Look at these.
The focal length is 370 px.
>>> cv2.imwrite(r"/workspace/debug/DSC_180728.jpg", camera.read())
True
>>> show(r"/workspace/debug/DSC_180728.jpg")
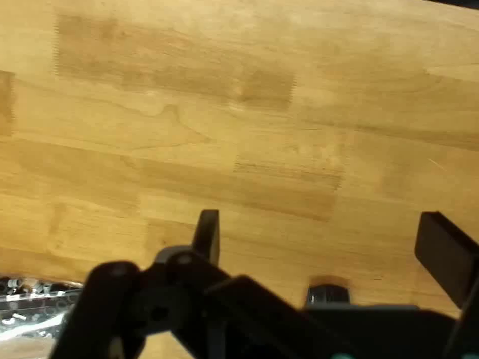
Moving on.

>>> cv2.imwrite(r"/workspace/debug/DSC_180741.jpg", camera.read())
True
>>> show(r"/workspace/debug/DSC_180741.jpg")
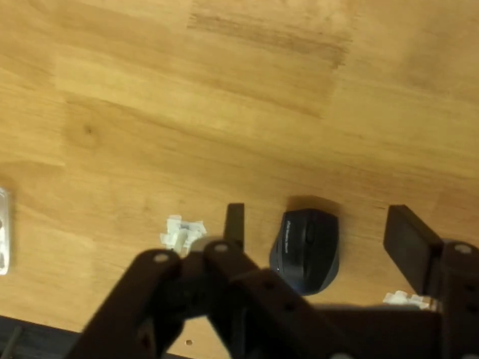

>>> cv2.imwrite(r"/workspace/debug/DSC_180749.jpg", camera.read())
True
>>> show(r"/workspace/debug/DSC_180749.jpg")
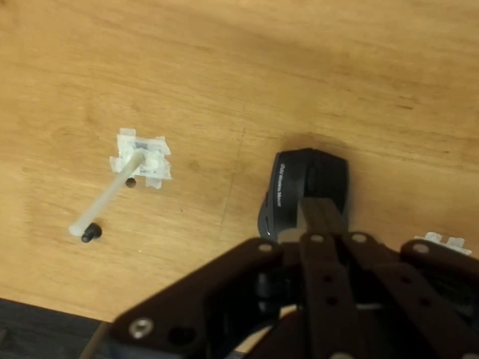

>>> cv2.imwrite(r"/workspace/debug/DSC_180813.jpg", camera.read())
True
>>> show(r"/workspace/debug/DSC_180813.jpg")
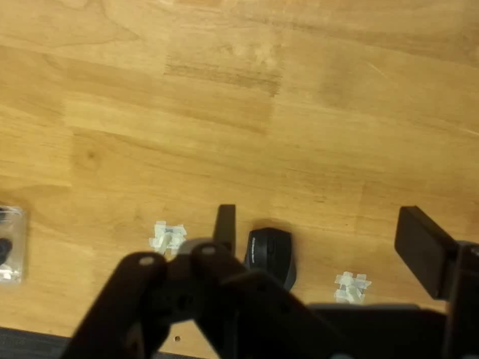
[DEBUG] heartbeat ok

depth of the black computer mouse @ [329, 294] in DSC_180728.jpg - 485 mm.
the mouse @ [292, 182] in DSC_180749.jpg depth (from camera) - 246 mm.
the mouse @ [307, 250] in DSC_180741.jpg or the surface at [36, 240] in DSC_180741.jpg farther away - The surface at [36, 240] in DSC_180741.jpg.
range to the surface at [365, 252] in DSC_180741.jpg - 381 mm.
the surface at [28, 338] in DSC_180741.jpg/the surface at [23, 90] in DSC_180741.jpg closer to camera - The surface at [23, 90] in DSC_180741.jpg.
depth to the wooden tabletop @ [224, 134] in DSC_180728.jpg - 445 mm.
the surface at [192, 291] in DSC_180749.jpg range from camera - 99 mm.
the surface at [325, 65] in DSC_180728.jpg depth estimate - 418 mm.
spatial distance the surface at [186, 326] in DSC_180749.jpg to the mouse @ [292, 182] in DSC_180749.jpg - 168 mm.
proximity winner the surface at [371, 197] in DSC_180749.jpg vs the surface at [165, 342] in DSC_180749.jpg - The surface at [165, 342] in DSC_180749.jpg.
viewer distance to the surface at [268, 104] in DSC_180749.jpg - 271 mm.
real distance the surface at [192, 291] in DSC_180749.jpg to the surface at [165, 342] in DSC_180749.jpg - 17 mm.
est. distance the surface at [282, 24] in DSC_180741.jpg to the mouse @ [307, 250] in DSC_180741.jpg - 202 mm.
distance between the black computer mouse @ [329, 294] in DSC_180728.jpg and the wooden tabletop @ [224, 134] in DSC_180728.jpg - 249 mm.
